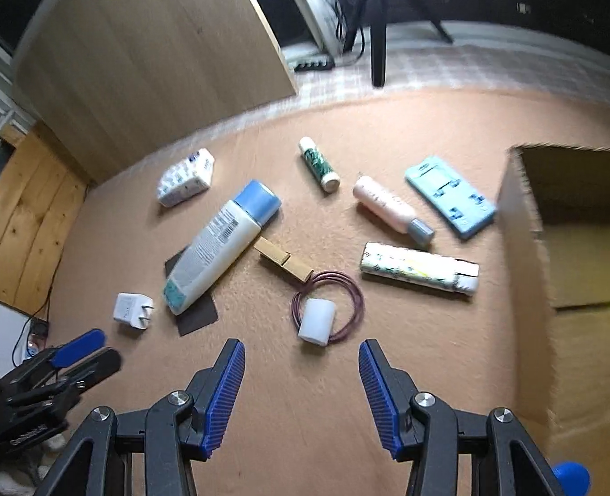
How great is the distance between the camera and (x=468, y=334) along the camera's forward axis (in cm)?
14.8

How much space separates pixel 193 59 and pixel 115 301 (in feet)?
1.155

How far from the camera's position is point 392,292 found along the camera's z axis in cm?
18.0

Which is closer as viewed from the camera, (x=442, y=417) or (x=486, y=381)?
(x=442, y=417)

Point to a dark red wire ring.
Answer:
(360, 308)

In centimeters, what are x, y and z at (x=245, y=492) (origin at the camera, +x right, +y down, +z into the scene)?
(-4.5, 18.3, 14.5)

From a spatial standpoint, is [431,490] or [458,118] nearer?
[431,490]

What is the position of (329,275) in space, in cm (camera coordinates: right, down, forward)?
(1.8, 2.0, 19.9)

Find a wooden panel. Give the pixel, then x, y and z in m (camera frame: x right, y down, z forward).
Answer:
(156, 58), at (-0.216, -0.291, 0.296)

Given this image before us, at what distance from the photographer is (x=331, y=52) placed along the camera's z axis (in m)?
0.361

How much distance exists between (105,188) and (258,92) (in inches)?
16.76

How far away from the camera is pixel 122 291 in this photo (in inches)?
11.92

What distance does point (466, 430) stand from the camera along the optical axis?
59mm

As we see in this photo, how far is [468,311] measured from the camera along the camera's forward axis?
0.506 feet

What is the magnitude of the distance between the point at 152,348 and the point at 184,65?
378 millimetres

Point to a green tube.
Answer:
[318, 165]

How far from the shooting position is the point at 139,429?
5.8cm

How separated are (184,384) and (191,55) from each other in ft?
1.343

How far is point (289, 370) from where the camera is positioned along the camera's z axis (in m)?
0.182

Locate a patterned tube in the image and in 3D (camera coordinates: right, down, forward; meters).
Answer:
[418, 268], at (0.074, 0.012, 0.170)

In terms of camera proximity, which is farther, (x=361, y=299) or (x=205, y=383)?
(x=361, y=299)

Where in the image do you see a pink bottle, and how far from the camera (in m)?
[382,205], 0.193 m

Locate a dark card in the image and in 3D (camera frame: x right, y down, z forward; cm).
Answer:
(196,317), at (-9.9, 6.3, 23.4)
